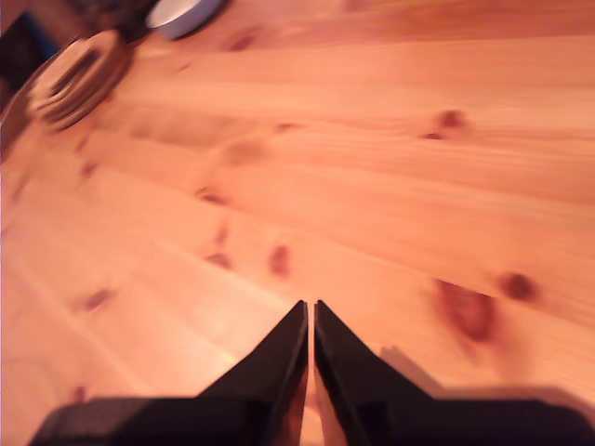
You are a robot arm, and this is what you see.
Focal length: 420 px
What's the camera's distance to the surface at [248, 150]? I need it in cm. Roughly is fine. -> 39 centimeters
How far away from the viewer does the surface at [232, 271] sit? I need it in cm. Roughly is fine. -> 31 centimeters
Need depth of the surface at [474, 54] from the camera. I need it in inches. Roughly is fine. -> 12 inches
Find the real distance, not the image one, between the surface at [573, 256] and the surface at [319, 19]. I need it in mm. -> 366 millimeters
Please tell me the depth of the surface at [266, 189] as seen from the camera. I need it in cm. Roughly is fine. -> 35 centimeters
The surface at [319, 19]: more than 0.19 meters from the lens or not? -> yes
